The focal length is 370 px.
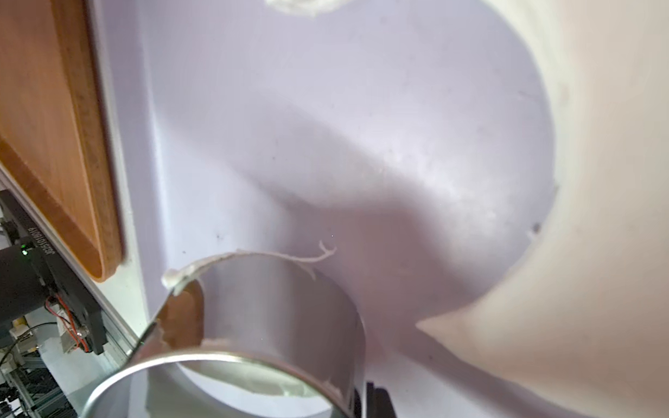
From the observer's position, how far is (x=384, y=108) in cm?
8.3

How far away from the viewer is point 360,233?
10.6cm

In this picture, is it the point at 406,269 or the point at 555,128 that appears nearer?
the point at 555,128

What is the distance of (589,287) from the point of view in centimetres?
6.9

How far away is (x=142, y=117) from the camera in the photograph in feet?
0.555

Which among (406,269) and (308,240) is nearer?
(406,269)

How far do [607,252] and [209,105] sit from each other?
12.1cm

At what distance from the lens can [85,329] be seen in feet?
1.194

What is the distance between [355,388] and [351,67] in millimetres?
73

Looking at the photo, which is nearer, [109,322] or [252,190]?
[252,190]

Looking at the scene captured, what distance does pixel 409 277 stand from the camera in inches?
3.96

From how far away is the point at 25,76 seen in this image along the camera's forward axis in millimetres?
254

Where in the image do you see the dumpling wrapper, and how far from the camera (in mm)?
(497, 339), 89 mm

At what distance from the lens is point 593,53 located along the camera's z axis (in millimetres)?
52

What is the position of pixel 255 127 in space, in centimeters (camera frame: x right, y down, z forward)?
(-2.4, -2.4, 11.7)

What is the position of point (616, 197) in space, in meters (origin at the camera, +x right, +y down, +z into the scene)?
(0.049, -0.002, 0.059)

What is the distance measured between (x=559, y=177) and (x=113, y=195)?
0.781 feet

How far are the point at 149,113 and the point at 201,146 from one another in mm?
38
